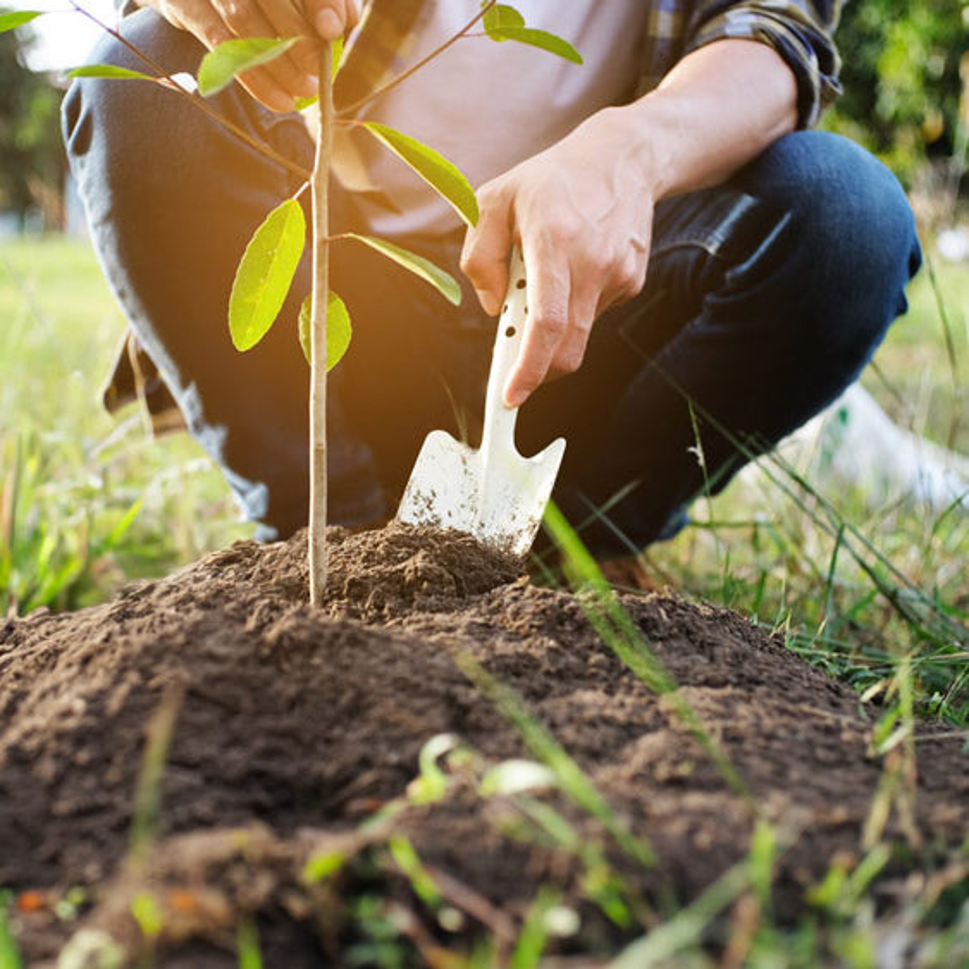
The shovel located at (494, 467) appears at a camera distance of 114.7 centimeters.
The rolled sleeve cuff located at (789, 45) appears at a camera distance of 126.8 centimeters.
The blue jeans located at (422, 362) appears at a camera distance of 147.4 centimeters.
